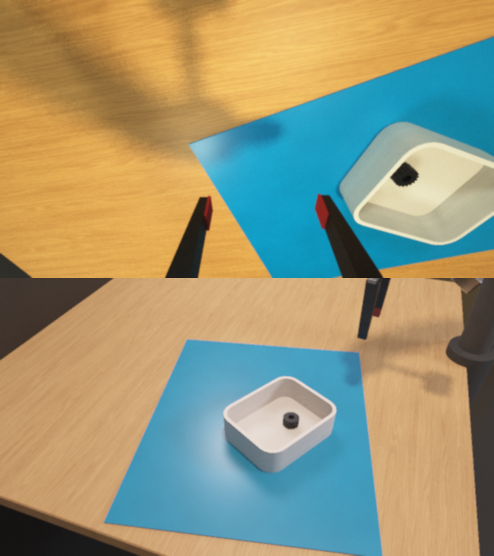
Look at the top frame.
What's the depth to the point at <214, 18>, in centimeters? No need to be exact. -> about 18 centimeters
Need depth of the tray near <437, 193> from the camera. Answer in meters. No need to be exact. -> about 0.28 meters
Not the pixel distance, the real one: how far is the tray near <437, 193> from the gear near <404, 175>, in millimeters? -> about 83 millimeters
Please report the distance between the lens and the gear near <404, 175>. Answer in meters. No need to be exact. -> about 0.24 meters
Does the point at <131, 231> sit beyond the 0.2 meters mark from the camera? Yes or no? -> yes
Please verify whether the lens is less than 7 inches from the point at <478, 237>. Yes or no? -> no
